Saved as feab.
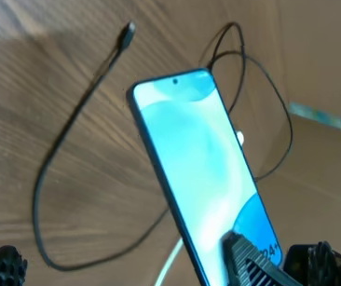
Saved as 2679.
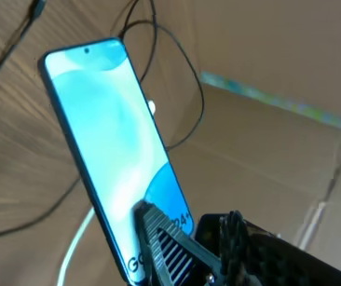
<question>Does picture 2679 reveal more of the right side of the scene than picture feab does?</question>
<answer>Yes</answer>
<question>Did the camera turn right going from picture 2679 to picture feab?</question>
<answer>No</answer>
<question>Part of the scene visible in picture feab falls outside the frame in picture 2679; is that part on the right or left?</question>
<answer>Left</answer>
